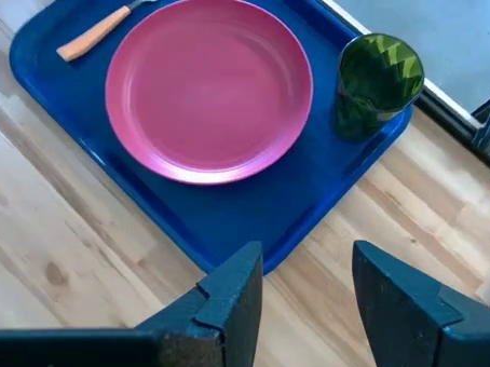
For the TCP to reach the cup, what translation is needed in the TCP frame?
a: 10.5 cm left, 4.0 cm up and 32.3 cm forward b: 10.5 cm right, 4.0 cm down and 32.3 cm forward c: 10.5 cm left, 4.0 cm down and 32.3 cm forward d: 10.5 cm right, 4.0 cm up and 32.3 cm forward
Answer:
d
